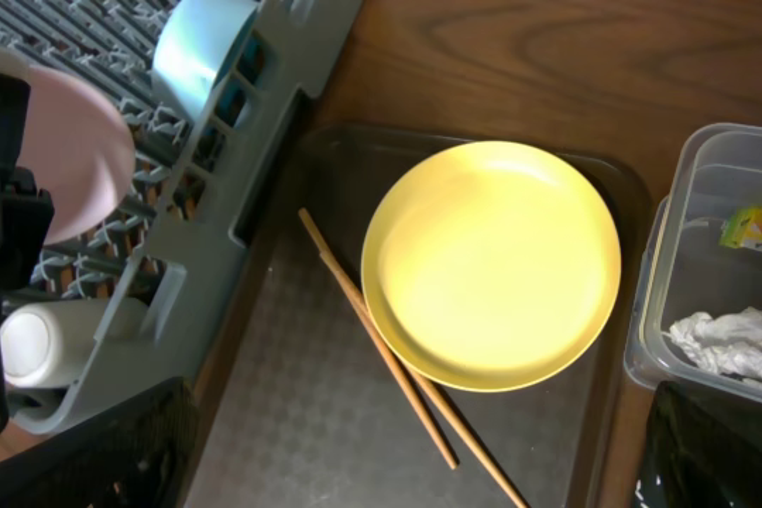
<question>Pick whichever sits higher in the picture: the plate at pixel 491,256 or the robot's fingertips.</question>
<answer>In the picture, the plate at pixel 491,256 appears higher than the robot's fingertips.</answer>
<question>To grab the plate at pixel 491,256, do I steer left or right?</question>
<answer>Right, I think.</answer>
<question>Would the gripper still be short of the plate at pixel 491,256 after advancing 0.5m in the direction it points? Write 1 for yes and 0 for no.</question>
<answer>0</answer>
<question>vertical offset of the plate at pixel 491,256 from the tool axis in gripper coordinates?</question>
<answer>It's 0.077m down in the gripper's frame.</answer>
